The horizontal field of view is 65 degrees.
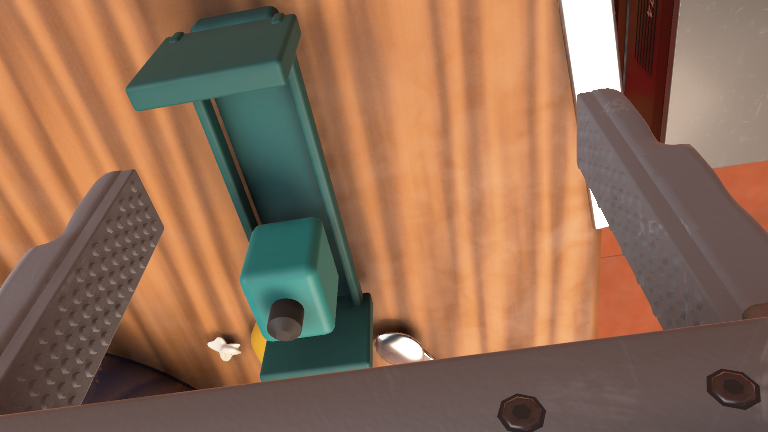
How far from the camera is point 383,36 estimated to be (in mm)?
417

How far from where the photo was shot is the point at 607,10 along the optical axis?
1.319ft

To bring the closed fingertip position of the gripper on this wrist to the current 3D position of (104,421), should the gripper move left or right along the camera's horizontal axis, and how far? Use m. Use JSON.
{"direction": "left", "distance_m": 0.026}

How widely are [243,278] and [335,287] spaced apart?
81 mm

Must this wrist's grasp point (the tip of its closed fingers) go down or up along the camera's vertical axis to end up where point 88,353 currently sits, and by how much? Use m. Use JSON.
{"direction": "down", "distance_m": 0.041}

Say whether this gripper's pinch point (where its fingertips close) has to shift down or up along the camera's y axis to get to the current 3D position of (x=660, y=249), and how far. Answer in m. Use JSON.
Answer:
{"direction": "down", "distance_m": 0.019}

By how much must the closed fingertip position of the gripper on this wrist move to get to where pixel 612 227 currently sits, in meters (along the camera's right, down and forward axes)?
(0.055, 0.015, -0.027)

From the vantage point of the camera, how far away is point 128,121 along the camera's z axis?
17.88 inches

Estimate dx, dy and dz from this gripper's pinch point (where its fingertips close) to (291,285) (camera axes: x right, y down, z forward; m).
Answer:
(-0.056, 0.061, 0.259)

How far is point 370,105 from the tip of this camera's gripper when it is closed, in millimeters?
302

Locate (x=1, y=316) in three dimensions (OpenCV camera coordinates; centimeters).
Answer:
(-7.1, 1.9, 11.2)

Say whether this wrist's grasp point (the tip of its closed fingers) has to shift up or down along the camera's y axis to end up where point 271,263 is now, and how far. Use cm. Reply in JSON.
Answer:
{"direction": "down", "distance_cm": 4.6}

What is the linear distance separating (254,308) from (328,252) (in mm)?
71

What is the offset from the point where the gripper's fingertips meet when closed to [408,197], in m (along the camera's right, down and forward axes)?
(0.027, -0.002, 0.343)

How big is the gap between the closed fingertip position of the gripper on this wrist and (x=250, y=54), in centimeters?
21.1

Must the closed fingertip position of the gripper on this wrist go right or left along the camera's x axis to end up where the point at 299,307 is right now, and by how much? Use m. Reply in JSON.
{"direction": "left", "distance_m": 0.052}

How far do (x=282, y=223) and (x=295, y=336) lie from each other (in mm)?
89

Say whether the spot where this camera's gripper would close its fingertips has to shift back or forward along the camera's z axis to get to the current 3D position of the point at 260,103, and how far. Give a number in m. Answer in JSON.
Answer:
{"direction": "forward", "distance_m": 0.273}

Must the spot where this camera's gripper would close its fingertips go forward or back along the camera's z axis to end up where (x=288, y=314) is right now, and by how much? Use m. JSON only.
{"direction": "forward", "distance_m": 0.254}

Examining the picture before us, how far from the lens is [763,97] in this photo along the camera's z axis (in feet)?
2.895
